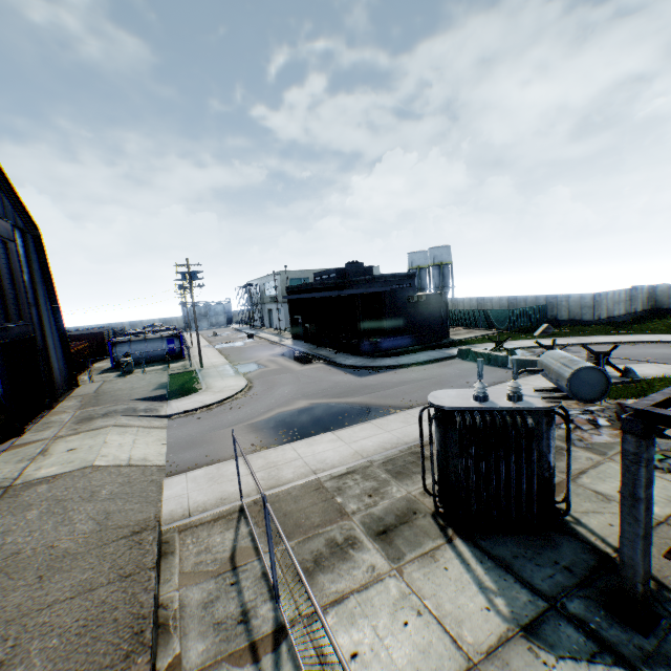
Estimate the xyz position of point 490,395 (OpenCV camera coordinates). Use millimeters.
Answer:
(3806, 1484, 8258)

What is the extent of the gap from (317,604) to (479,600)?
3976mm

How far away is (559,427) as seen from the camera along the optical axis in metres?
12.8

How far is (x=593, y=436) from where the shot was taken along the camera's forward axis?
11805 mm

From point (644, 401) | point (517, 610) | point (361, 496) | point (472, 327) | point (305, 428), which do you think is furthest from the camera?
point (472, 327)

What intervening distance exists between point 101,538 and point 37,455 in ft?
26.2

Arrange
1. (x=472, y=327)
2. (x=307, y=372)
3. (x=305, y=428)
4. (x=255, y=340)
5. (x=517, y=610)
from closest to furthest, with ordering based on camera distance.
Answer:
(x=517, y=610), (x=305, y=428), (x=307, y=372), (x=472, y=327), (x=255, y=340)

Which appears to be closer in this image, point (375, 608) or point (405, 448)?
point (375, 608)

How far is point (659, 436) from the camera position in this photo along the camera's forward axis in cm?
1141

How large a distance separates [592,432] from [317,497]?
10.2 meters

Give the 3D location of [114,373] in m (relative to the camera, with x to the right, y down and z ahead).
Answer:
(-20.94, 3.63, 31.83)

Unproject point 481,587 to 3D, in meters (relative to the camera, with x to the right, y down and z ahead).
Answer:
(2.79, 4.81, 6.39)

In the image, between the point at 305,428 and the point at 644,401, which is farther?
the point at 305,428

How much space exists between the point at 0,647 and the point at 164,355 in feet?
111

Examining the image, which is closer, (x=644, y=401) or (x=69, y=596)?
(x=644, y=401)

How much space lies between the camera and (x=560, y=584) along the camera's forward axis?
6.32m

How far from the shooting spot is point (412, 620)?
5891 millimetres

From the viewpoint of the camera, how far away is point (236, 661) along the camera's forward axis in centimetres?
547

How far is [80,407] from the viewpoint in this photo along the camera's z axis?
63.9 feet

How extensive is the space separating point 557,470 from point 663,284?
43734 millimetres

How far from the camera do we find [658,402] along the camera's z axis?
5293mm

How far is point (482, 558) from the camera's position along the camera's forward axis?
23.2 feet

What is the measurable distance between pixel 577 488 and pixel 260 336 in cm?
4809
